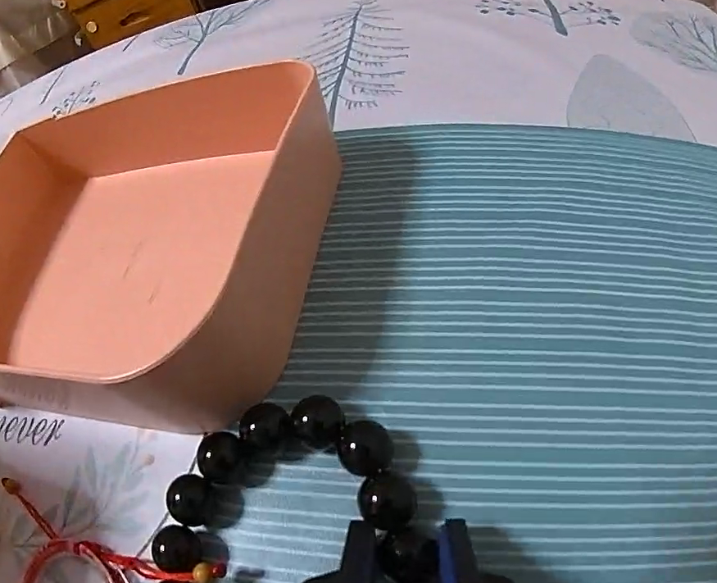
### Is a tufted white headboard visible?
No

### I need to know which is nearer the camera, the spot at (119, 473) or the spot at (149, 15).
The spot at (119, 473)

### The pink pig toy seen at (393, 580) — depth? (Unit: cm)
Pink pig toy not found

